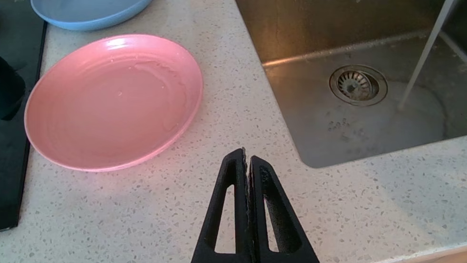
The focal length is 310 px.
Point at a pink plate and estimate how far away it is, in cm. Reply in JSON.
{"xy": [113, 101], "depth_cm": 36.7}
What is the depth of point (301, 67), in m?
0.66
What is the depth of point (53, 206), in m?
0.31
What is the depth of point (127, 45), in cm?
39.0
